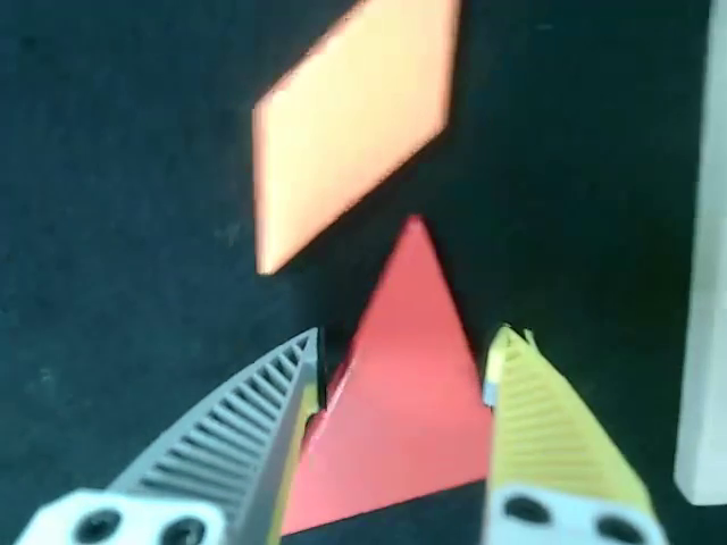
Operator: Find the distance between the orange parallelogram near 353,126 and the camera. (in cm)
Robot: Around 10.1 centimetres.
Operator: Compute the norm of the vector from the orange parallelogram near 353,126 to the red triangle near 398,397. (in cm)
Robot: Approximately 6.4 centimetres.
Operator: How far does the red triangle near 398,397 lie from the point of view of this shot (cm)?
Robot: Approximately 12.4 centimetres.
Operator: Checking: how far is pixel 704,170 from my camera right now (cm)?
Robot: Around 10.7 centimetres.
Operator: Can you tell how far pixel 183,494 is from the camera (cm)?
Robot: Approximately 7.9 centimetres.
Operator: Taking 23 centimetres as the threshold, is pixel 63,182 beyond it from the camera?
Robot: No
